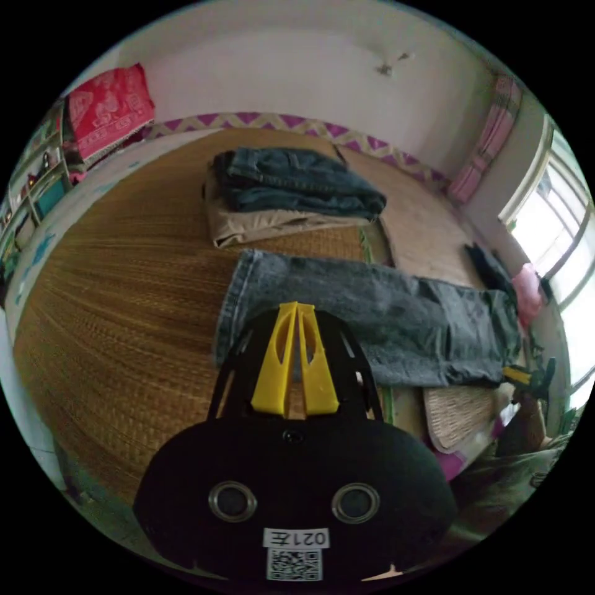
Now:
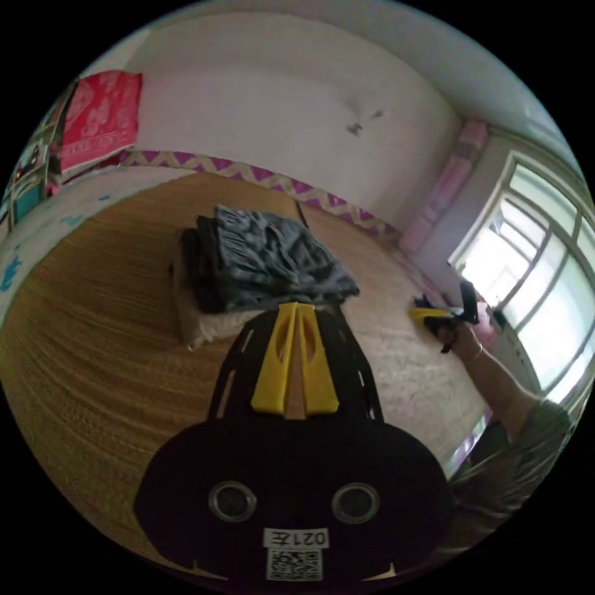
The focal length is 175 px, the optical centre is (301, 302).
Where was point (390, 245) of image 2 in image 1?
[438, 192]
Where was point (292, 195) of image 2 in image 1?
[329, 139]
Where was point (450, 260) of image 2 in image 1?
[500, 216]
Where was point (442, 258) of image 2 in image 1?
[492, 212]
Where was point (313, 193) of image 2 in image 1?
[351, 136]
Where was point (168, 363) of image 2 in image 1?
[204, 277]
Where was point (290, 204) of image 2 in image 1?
[327, 146]
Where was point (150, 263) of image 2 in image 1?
[187, 198]
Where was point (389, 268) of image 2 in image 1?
[438, 212]
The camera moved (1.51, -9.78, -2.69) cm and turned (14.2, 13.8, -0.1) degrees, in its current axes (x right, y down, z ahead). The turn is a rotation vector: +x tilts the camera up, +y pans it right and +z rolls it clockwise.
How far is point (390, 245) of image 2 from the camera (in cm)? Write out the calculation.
In image 1: (438, 192)
Lens distortion: too large to triangulate
Depth ≈ 203.9 cm
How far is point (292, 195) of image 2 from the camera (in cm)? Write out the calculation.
In image 1: (329, 139)
Lens distortion: too large to triangulate
Depth ≈ 177.2 cm
